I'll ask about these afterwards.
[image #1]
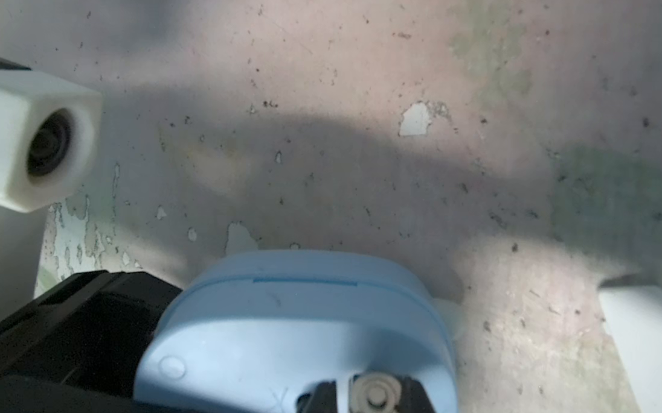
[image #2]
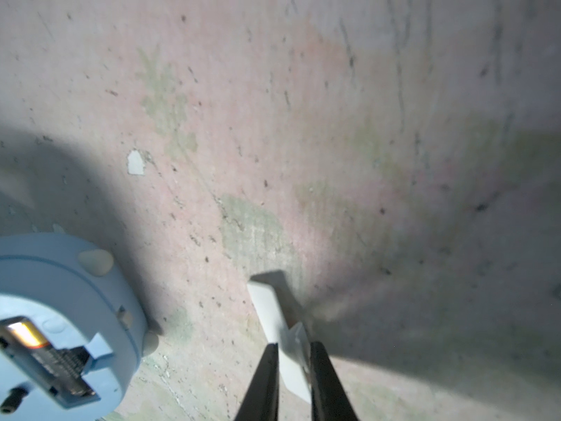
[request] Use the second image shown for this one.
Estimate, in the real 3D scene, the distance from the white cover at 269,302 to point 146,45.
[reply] Approximately 4 in
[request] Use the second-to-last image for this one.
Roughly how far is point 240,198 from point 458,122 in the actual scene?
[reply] Approximately 4 in
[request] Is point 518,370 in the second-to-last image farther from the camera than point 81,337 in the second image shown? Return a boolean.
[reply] True
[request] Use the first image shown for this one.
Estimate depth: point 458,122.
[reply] Approximately 5 in
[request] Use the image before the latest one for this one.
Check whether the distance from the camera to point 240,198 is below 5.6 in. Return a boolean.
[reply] False
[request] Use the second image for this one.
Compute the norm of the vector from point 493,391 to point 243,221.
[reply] Approximately 4 in
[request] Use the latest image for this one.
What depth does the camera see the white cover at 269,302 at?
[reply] Approximately 4 in
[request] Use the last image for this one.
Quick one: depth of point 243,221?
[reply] Approximately 4 in
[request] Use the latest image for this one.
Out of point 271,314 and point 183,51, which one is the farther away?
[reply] Point 271,314
